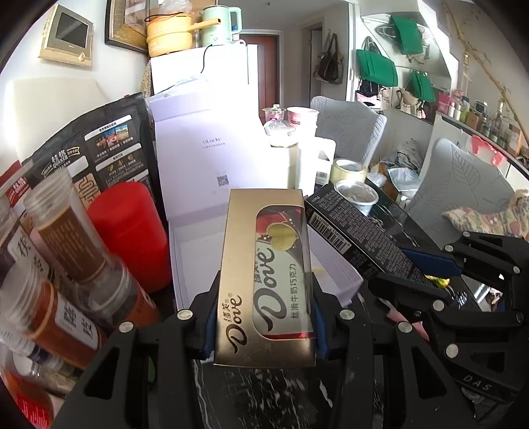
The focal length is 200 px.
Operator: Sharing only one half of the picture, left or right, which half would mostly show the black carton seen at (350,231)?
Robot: Right
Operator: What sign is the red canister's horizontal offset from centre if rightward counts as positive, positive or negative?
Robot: Negative
